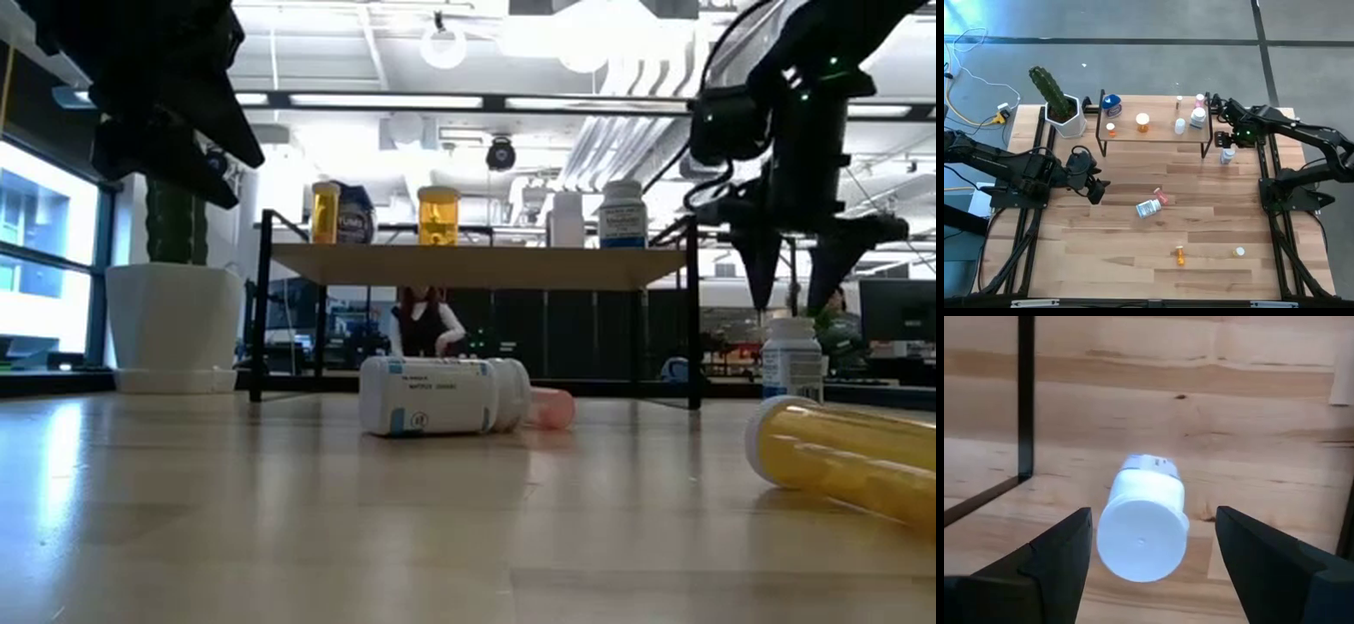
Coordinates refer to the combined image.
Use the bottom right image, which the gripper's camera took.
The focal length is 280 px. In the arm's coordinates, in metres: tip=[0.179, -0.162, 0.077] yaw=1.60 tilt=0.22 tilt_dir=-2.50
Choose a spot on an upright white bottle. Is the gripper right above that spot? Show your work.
Upright white bottle: pixel (1141, 531)
Spot straight below the gripper: (1159, 510)
Gap right in the picture ~ -0.007 m
Gap up in the picture ~ -0.009 m
Picture right, in the arm's axes = (cos(yaw), sin(yaw)) = (cos(1.60), sin(1.60)) = (-0.029, 1.000)
Picture up, in the arm's axes = (-sin(yaw), cos(yaw)) = (-1.000, -0.029)
Move = gap right * picture right + gap up * picture up = -0.007 * (-0.029, 1.000) + (-0.009) * (-1.000, -0.029) = (0.009, -0.007) m
Goal = tip + move = (0.179, -0.162) + (0.009, -0.007) = (0.188, -0.169) m
Distance to move = sqrt(0.009**2 + (-0.007)**2) = 0.011 m
Lined up (within 0.02 m)? 0.011 < 0.02, so yes
